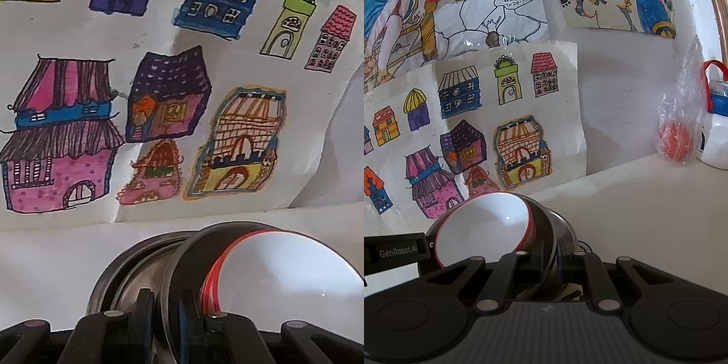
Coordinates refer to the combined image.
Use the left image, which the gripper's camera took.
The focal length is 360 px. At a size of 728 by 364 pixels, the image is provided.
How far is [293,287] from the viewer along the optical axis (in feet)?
0.596

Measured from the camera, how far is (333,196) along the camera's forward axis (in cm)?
40.8

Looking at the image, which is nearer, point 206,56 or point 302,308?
point 302,308

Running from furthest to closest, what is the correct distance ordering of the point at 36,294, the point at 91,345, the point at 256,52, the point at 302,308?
the point at 256,52 → the point at 36,294 → the point at 302,308 → the point at 91,345

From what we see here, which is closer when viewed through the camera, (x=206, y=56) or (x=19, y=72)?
(x=19, y=72)

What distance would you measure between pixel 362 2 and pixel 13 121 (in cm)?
27.9

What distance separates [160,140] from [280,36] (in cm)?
11.7

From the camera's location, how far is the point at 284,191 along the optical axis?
34.5 cm

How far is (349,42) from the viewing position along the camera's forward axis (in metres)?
0.277

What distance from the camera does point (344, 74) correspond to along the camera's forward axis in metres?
0.300

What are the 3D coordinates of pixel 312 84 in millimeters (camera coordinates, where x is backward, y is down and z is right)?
(-290, -85, 112)

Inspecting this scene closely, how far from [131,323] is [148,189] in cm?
17.0

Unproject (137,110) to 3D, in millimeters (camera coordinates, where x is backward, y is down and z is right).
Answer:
(-226, -45, -28)

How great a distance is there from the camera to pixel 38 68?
18.4 centimetres

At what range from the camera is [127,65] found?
0.206 meters

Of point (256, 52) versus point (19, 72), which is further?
point (256, 52)

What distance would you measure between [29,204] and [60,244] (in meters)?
0.035

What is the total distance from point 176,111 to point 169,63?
0.038m

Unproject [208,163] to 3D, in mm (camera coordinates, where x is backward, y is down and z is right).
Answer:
(-282, -15, 21)

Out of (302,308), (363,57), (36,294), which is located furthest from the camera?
(363,57)

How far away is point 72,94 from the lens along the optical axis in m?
0.201

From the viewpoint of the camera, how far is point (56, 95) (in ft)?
0.649

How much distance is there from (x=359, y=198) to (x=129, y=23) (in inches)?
14.77
